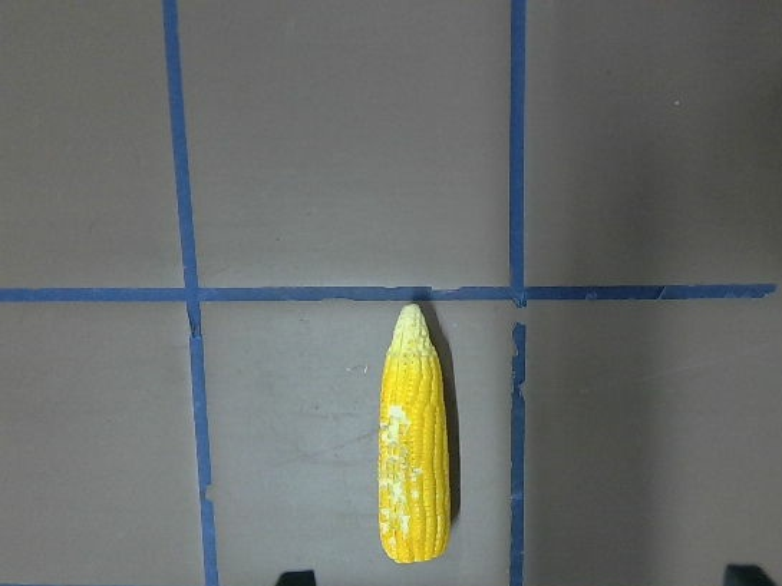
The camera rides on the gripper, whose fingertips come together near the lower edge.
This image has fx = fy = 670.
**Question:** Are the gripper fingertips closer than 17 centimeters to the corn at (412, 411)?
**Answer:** no

